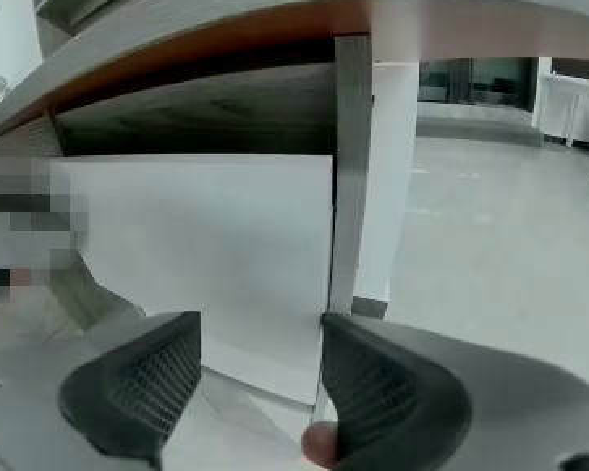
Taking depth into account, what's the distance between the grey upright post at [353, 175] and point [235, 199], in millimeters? 45 mm
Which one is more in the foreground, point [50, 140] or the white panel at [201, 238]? The white panel at [201, 238]
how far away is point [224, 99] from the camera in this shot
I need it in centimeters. 9.0 cm
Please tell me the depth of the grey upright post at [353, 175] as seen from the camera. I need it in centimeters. 8.7 cm
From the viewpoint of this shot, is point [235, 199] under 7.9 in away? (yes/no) Yes
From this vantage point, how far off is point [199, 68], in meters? 0.081 m
